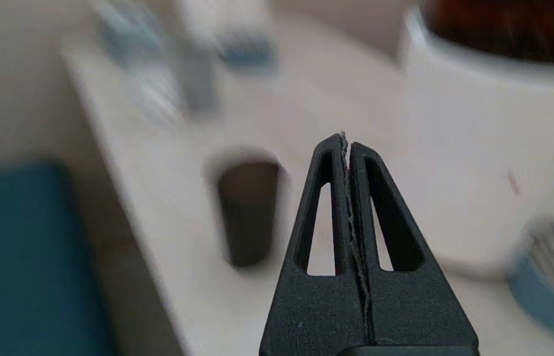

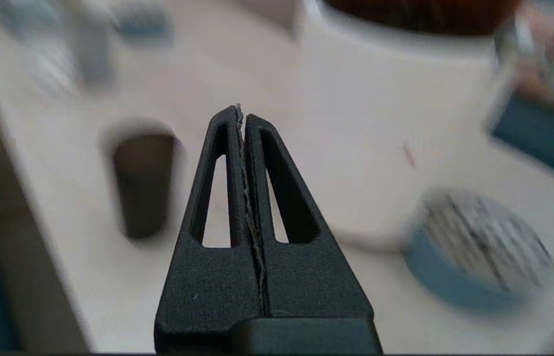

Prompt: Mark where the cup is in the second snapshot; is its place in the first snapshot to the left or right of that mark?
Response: Right.

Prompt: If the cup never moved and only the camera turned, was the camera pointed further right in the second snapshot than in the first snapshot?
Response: Yes.

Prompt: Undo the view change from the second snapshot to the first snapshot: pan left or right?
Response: Right.

